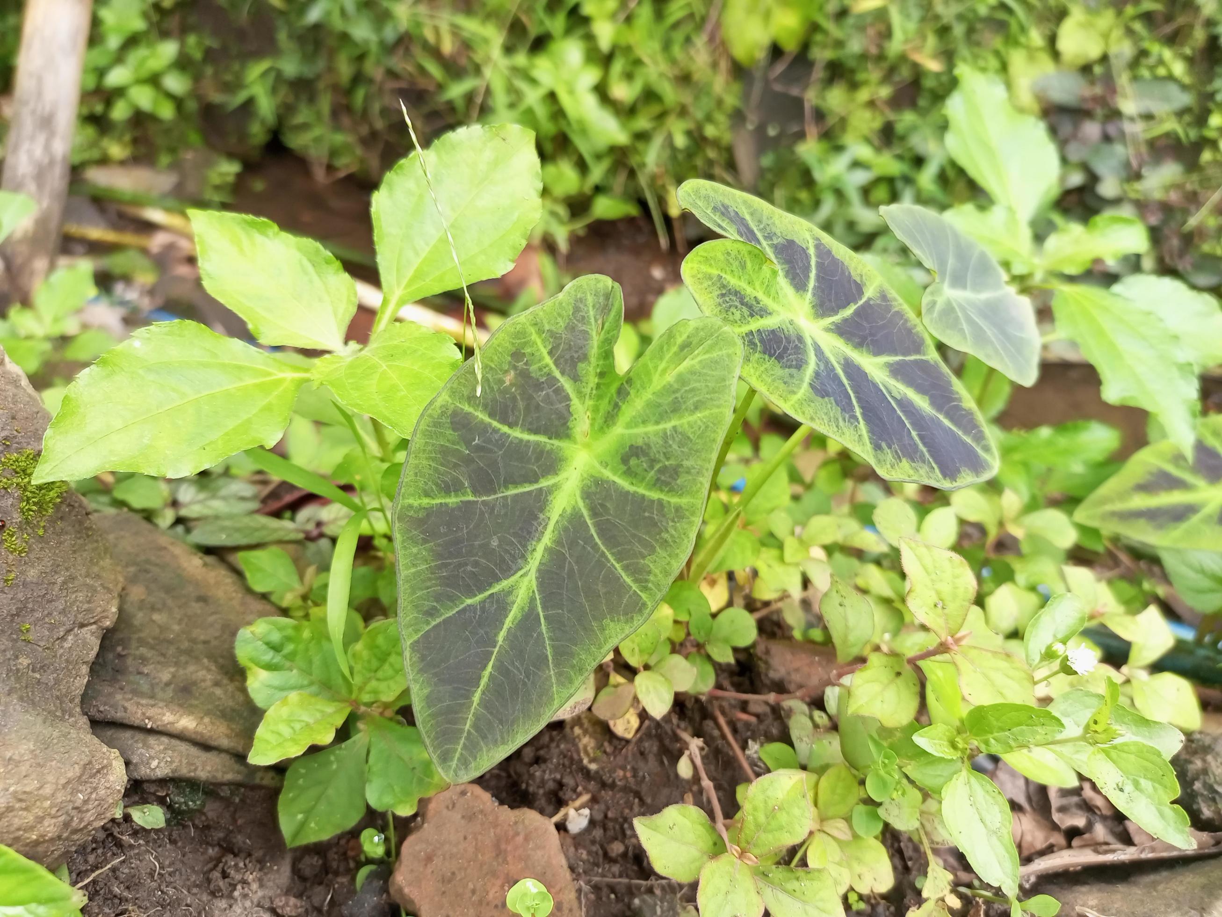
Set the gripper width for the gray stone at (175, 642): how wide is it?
9.3 cm

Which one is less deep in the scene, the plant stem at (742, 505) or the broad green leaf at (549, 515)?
the broad green leaf

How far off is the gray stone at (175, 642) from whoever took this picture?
35.3 cm

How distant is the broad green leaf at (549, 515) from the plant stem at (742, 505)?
10.8 cm

